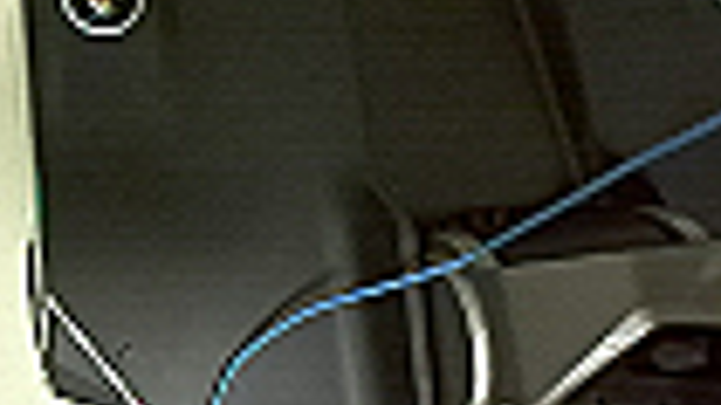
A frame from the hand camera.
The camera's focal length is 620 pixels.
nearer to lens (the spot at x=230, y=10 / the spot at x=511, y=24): spot at x=230, y=10
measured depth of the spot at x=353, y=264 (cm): 41.2
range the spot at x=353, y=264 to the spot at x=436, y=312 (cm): 6.3
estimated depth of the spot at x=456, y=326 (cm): 36.8
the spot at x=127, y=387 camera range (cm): 36.8
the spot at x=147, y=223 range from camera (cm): 38.9
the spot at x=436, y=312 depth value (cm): 38.2
